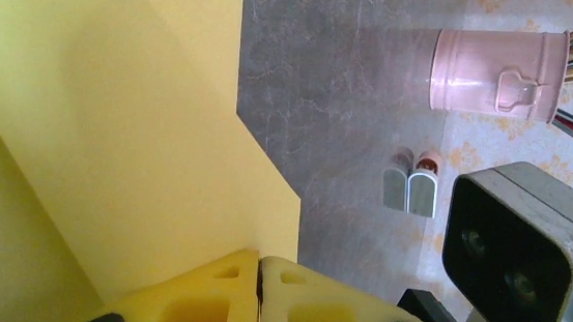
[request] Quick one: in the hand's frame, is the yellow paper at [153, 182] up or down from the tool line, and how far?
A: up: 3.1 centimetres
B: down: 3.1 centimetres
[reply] A
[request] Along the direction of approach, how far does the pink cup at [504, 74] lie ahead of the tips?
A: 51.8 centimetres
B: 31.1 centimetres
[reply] B
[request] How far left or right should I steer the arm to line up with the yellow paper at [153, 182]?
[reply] Left: 2.0 centimetres
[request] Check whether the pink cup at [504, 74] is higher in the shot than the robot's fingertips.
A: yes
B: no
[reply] A
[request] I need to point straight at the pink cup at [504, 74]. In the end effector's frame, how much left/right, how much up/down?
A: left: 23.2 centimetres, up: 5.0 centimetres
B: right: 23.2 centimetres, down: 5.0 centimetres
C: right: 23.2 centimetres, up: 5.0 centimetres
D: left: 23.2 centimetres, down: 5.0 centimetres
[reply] B
